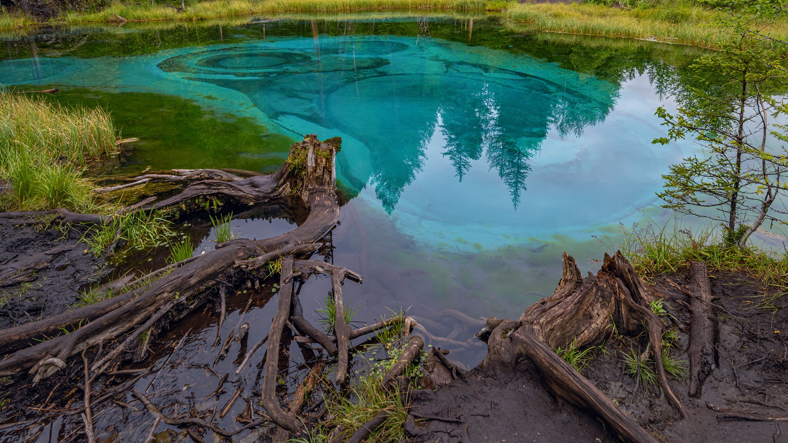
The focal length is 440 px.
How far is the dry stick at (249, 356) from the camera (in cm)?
278.9
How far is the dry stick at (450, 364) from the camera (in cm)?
275.6
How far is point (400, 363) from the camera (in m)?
2.639
